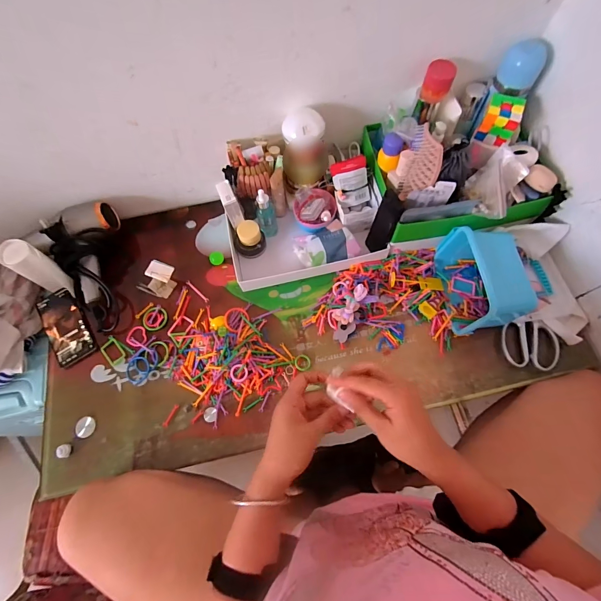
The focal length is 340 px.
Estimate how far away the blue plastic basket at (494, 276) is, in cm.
59.9
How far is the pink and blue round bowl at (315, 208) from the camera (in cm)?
68.6
